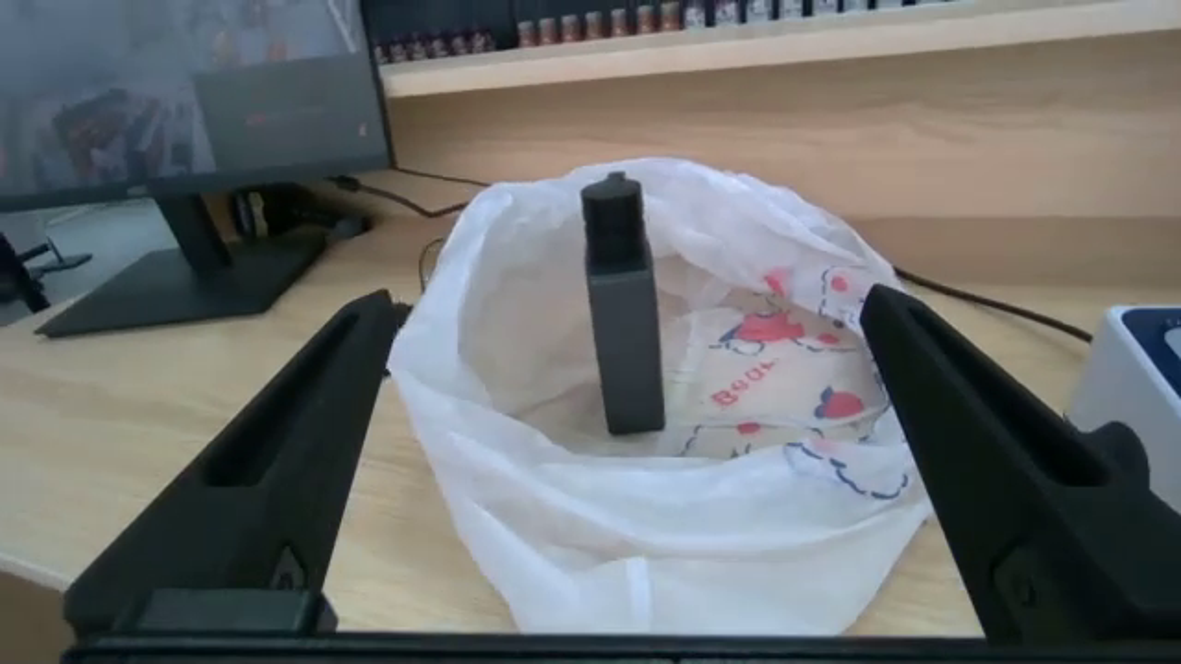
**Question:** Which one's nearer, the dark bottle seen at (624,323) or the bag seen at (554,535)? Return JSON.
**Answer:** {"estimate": "bag"}

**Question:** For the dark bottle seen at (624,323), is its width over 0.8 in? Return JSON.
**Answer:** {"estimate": true}

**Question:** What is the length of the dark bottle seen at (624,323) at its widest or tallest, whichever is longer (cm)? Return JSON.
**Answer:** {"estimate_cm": 14.4}

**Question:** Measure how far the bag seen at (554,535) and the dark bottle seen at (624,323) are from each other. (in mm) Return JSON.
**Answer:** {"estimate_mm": 114}

